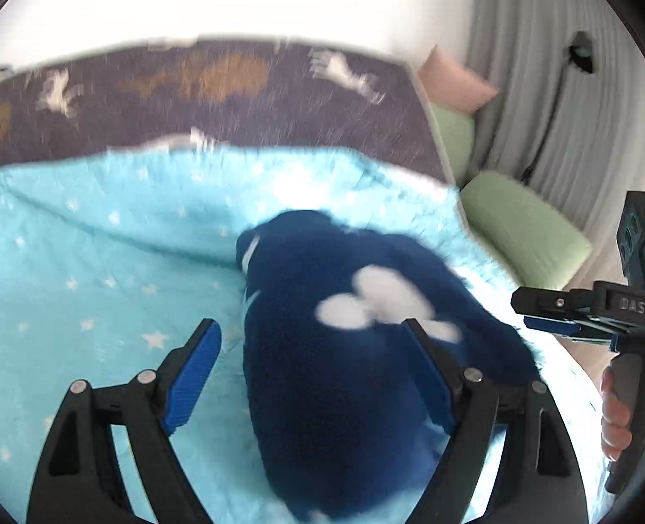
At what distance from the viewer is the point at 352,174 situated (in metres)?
0.58

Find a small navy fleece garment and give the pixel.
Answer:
(354, 369)

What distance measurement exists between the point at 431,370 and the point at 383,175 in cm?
59.6

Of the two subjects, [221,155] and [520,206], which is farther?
[520,206]

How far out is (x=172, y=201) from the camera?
1.247 feet

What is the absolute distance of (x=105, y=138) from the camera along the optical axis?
39.8cm

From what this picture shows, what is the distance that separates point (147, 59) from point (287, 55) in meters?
0.43

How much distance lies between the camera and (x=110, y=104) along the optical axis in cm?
41.3

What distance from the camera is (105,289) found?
0.27 metres

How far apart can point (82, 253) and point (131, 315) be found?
0.20 m

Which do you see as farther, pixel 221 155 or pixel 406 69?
pixel 406 69

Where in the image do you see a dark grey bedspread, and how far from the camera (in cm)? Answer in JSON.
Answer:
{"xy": [234, 91], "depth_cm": 54.2}

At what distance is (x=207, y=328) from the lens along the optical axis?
100 mm

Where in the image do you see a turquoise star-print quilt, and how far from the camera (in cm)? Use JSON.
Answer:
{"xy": [85, 258], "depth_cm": 29.4}

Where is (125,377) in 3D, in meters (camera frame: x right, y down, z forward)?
(-0.163, 0.100, 0.159)

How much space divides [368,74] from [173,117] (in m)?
0.62

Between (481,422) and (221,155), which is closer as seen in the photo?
(481,422)

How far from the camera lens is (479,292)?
432 millimetres

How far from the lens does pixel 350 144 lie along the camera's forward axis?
0.63 meters

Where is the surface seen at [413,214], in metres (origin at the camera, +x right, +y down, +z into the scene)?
(0.230, -0.118, 0.628)
